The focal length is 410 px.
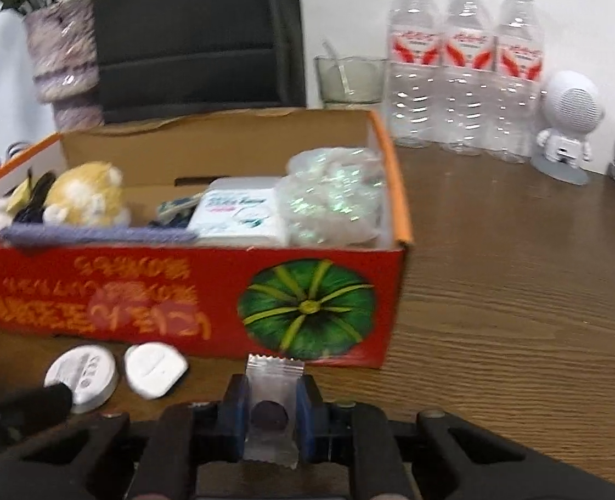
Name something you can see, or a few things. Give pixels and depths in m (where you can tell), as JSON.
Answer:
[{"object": "crinkled clear plastic bag", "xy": [334, 204]}, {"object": "white wet-wipe pack", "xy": [240, 217], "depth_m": 0.235}]

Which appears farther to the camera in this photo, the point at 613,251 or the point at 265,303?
the point at 613,251

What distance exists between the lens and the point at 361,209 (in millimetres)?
221

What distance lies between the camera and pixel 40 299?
187 mm

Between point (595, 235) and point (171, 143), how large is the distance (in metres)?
0.412

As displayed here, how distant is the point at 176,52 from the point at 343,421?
465 millimetres

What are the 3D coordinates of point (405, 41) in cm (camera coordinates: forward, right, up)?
(41.6, 11.5, 23.9)

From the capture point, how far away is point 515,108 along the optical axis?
428 mm

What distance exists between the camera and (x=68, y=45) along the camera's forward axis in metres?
0.444

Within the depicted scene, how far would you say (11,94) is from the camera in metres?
0.635

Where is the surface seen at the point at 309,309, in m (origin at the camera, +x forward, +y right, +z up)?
(0.173, 0.001, -0.025)

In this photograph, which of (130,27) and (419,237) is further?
(130,27)

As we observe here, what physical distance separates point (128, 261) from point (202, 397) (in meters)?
0.072

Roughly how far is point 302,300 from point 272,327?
2.2 centimetres

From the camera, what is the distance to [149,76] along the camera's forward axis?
1.476 feet

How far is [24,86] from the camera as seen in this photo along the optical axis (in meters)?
0.619

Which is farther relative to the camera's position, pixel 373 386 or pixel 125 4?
pixel 125 4

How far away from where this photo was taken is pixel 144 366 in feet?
0.584
